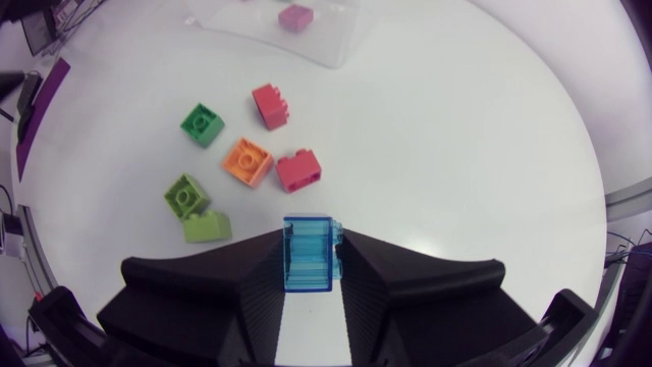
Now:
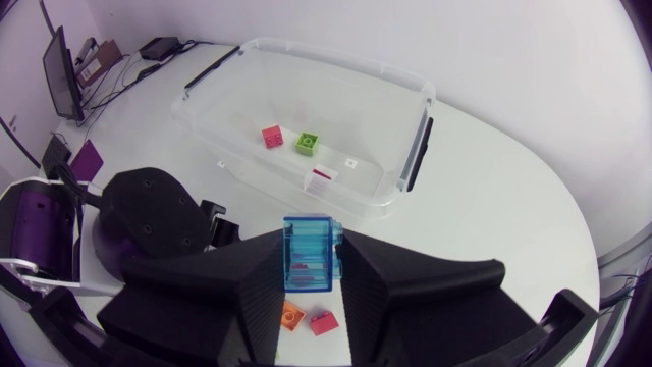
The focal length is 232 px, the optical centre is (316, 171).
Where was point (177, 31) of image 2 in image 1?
out of view
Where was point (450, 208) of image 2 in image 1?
[457, 63]
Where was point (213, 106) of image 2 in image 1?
out of view
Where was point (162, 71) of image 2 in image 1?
out of view
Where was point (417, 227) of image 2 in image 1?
[420, 70]
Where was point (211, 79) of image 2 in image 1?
out of view
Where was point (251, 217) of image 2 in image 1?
[213, 57]
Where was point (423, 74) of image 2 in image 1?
out of view
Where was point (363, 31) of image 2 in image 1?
out of view
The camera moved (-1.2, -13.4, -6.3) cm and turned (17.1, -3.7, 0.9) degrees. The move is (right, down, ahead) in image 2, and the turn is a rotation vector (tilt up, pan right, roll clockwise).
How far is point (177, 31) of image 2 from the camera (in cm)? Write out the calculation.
In image 1: out of view, so can't triangulate
Estimated depth ≈ 75.1 cm
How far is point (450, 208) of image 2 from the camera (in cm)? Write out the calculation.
In image 1: (457, 63)
Lens distortion: too large to triangulate
Estimated depth ≈ 33.4 cm
